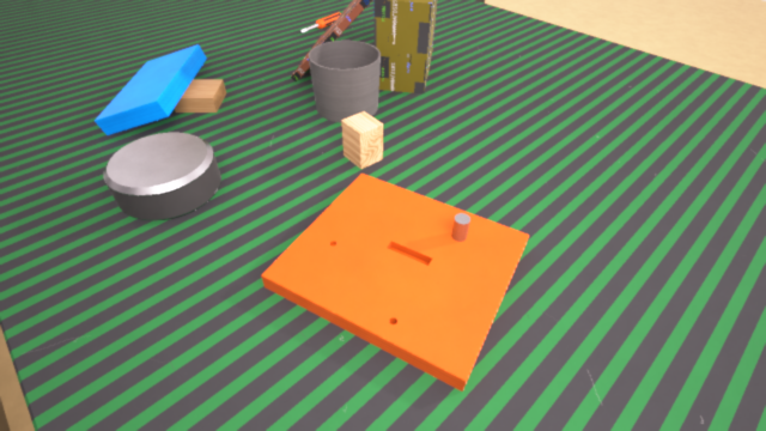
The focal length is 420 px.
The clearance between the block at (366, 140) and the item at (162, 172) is 115 millimetres.
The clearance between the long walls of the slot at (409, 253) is 8 millimetres.
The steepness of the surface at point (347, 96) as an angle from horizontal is 87°.
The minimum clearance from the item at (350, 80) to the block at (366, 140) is 45 millimetres.
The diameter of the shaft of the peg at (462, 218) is 11 millimetres.
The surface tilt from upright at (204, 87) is 90°.
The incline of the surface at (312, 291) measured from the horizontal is 0°.
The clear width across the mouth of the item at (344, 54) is 72 millimetres.
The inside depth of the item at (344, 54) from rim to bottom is 58 millimetres.
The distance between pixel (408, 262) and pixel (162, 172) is 207 millimetres.
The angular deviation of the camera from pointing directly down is 46°.
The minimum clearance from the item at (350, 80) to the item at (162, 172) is 130 millimetres.
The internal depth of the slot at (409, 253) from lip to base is 7 millimetres.
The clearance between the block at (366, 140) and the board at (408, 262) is 23 millimetres.
